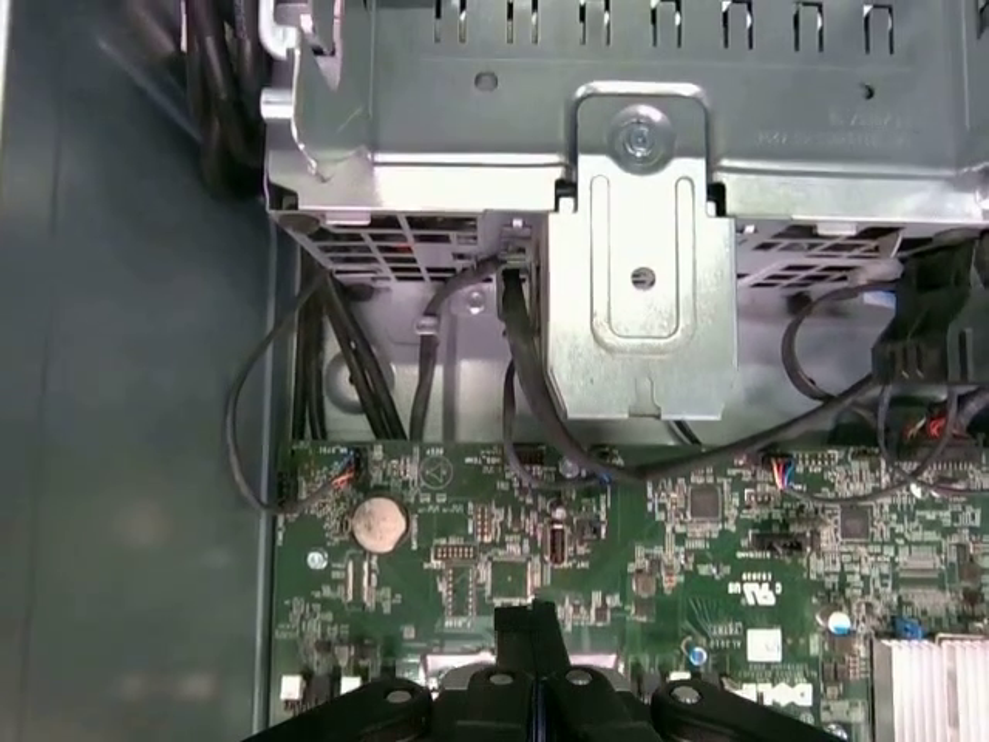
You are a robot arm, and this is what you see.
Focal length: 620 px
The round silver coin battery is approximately 0.020 metres in width.
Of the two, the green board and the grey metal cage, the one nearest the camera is the grey metal cage.
